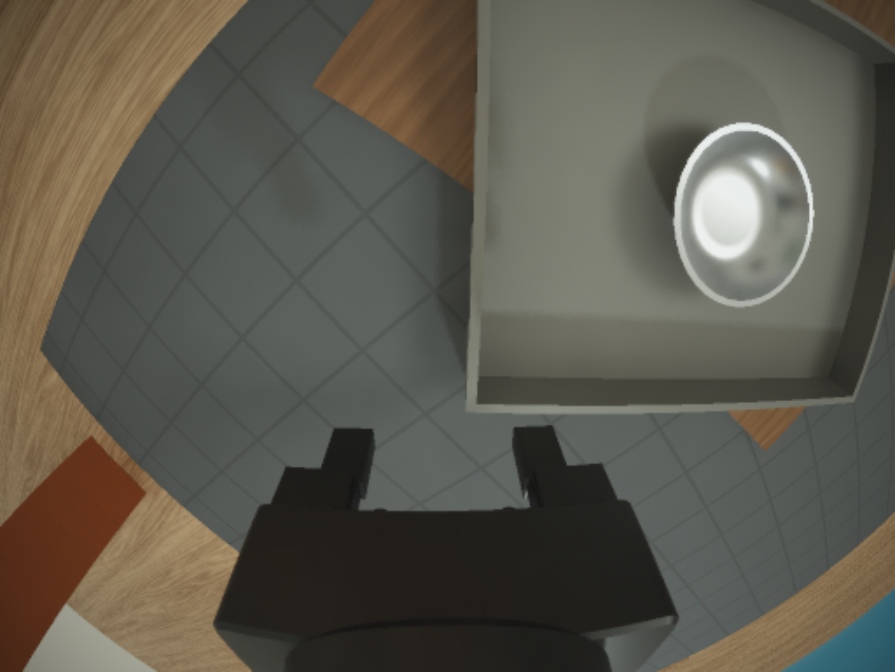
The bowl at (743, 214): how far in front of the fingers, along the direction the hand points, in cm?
About 4.4cm.
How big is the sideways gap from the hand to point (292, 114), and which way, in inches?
Left 2.6in.
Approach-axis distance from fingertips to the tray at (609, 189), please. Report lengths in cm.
About 5.2cm.
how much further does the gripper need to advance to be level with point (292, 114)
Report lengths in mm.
About 66mm.
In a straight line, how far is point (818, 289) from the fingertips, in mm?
About 225mm.
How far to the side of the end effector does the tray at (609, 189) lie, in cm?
Right 7.3cm.
